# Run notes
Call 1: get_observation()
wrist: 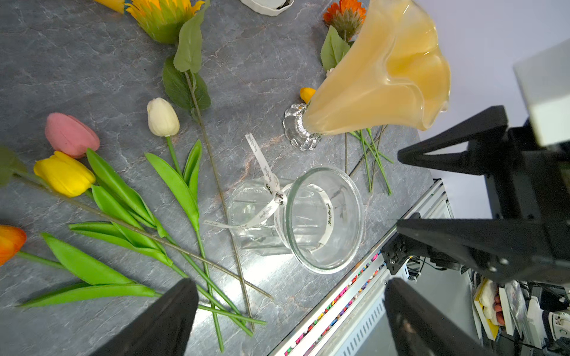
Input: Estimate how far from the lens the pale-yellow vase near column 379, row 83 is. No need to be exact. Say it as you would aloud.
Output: one hundred ninety-eight millimetres
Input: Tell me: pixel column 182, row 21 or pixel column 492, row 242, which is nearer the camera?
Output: pixel column 492, row 242
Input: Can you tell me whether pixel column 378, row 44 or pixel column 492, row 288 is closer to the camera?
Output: pixel column 378, row 44
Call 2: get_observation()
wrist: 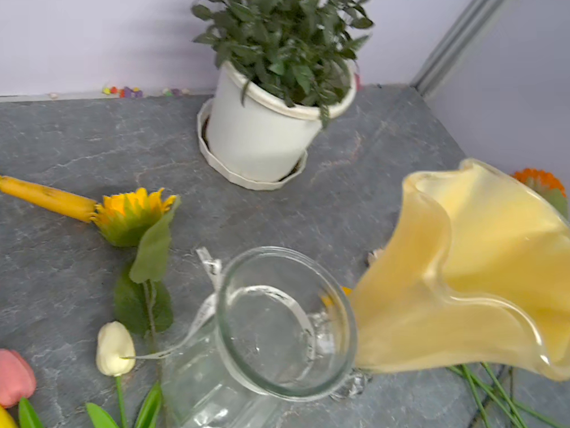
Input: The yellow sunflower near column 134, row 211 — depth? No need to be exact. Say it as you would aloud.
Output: three hundred sixty-five millimetres
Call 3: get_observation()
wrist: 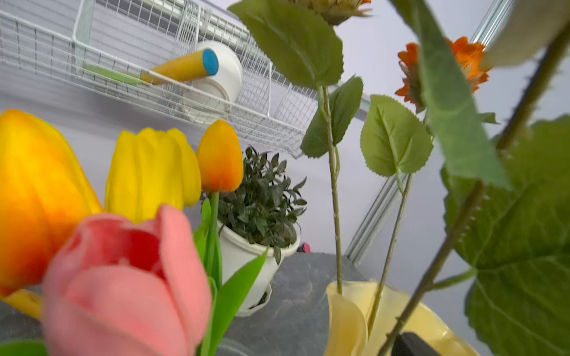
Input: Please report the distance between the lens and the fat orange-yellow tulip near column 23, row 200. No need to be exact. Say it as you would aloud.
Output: sixty millimetres
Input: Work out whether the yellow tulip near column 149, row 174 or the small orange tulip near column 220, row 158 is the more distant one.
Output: the small orange tulip
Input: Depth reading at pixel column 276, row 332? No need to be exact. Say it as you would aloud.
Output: four hundred seventy-five millimetres
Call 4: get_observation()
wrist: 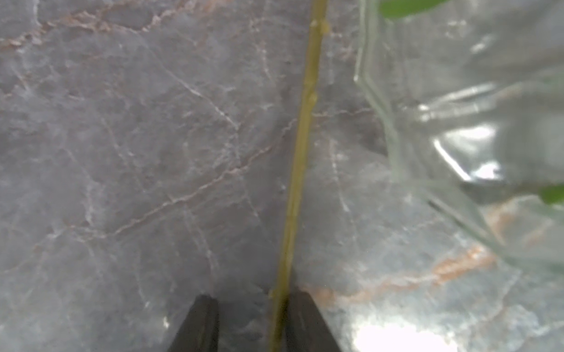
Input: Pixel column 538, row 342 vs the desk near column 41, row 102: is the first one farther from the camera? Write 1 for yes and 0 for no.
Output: 1
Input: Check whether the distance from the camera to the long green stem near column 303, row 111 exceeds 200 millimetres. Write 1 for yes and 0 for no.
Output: 0
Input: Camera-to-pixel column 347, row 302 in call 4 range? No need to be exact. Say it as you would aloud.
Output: one hundred five millimetres
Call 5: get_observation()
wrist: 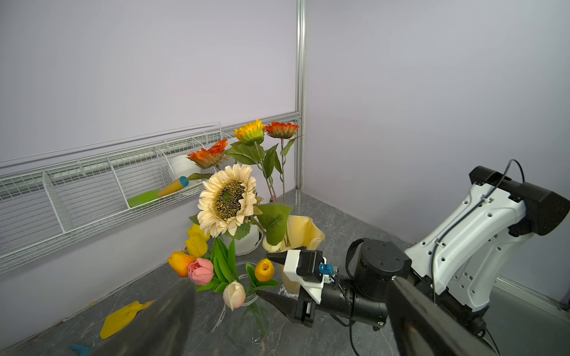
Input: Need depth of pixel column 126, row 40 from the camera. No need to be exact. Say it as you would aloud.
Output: four hundred ninety-seven millimetres
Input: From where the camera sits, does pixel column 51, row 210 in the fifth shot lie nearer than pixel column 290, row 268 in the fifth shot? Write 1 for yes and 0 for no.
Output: 0
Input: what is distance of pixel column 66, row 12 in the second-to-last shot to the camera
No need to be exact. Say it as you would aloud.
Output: eighty-seven millimetres
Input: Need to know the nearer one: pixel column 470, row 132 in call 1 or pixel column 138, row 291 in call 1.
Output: pixel column 470, row 132 in call 1
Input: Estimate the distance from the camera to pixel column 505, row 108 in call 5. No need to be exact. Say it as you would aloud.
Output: five hundred thirty-three millimetres
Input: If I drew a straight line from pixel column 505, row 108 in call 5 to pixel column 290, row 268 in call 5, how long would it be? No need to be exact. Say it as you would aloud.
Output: six hundred ninety-five millimetres
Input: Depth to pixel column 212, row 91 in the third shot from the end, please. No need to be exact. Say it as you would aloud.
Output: three hundred fifty-four millimetres
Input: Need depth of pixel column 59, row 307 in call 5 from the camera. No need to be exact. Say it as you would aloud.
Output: five hundred fifty-nine millimetres
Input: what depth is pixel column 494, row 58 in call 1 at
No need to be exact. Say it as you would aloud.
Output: five hundred eight millimetres
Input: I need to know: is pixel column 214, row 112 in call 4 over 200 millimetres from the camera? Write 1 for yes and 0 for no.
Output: 0
